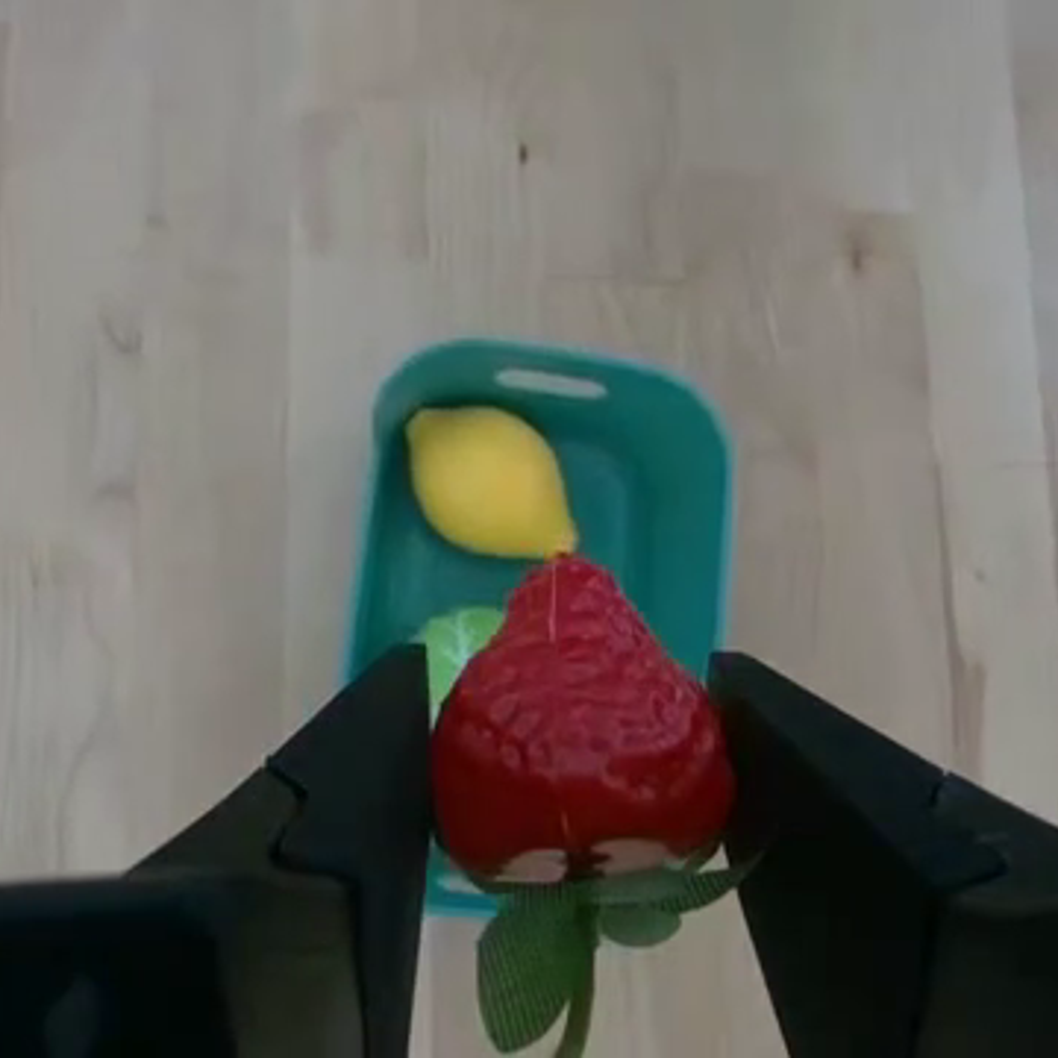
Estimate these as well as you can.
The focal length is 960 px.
**Question:** Would the red strawberry at (577, 739) lead if the yellow lemon and the red strawberry at (577, 739) got reeled in toward the camera together?
**Answer:** Yes

**Question:** Counting pixel rows from the top of the image, which of the yellow lemon or the red strawberry at (577, 739) has the lower row index?
**Answer:** The yellow lemon

**Question:** Is it correct to say that the red strawberry at (577, 739) sits nearer to the camera than the yellow lemon?
**Answer:** Yes

**Question:** Scanning the photo from top to bottom, which of the yellow lemon or the red strawberry at (577, 739) would you reach first?
**Answer:** The yellow lemon

